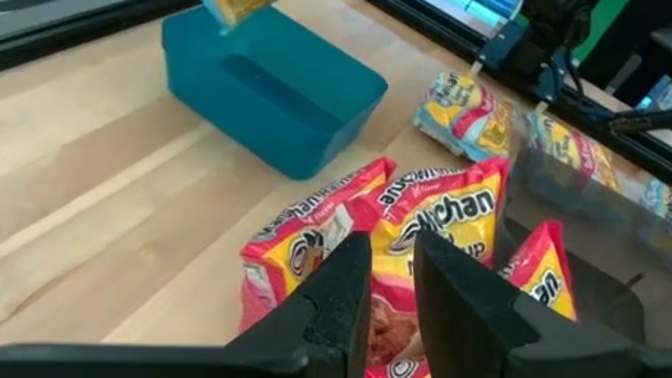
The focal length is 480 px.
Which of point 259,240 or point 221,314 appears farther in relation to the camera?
point 221,314

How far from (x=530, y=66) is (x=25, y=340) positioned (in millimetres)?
641

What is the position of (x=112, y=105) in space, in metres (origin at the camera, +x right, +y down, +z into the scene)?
(-0.195, -0.074, 0.415)

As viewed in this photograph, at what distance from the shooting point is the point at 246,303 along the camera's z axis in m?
0.281

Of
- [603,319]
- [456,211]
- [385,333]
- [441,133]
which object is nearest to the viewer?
[385,333]

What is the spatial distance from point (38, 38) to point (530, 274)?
0.441 metres

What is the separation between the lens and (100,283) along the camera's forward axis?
31.0 cm

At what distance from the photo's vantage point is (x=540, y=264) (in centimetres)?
24.7

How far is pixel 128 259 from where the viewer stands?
1.072 ft

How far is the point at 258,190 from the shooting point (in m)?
0.404

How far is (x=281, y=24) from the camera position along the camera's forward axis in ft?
1.582

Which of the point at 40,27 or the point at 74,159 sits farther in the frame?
the point at 40,27

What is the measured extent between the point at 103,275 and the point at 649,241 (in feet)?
1.570

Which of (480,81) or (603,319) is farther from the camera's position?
(480,81)

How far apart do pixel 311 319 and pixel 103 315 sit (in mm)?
277

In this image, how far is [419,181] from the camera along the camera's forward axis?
0.256 metres

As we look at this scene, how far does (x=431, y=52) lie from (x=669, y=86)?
2.078ft

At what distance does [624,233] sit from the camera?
1.550 feet

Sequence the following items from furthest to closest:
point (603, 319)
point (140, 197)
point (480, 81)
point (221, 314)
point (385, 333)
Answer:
point (480, 81)
point (603, 319)
point (140, 197)
point (221, 314)
point (385, 333)

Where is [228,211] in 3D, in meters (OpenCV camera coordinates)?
(-0.085, 0.017, 0.380)

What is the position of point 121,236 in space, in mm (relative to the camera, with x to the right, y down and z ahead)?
(-150, 33, 337)

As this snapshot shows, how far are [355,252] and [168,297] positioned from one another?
260mm

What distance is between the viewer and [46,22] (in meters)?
0.437
